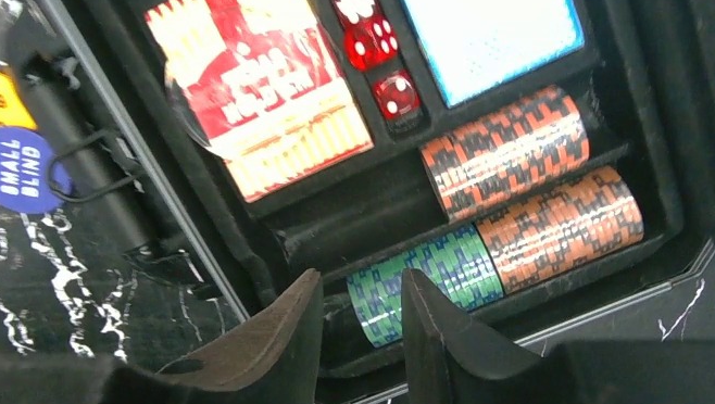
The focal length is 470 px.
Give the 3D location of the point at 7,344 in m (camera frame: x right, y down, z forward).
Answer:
(-0.212, 0.086, 0.284)

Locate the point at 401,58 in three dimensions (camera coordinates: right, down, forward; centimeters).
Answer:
(2.0, -6.6, 21.7)

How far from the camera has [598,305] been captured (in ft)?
0.71

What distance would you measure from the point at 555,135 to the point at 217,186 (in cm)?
14.7

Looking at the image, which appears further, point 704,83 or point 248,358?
point 704,83

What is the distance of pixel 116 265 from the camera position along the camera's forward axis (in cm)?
26.7

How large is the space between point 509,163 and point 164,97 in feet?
0.49

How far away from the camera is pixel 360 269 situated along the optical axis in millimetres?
234

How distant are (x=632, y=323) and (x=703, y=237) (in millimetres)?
89

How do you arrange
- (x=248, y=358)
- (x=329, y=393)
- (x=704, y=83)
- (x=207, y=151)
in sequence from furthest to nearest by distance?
1. (x=329, y=393)
2. (x=207, y=151)
3. (x=704, y=83)
4. (x=248, y=358)

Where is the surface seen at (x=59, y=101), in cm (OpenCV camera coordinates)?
(-13.9, -4.7, 22.3)

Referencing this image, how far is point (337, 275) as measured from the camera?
9.29 inches

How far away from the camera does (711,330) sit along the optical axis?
0.893ft

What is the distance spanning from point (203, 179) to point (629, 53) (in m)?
0.19

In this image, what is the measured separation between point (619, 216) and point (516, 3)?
103mm

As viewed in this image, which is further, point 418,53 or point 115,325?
point 115,325

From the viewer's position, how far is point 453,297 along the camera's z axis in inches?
8.57

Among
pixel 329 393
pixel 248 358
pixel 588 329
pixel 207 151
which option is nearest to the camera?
pixel 248 358

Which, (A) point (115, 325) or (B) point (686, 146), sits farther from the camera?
(A) point (115, 325)

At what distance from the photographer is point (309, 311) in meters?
0.11

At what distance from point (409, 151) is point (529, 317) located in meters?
0.10

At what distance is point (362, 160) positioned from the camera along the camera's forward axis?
22.0 centimetres

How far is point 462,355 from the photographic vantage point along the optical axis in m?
0.08
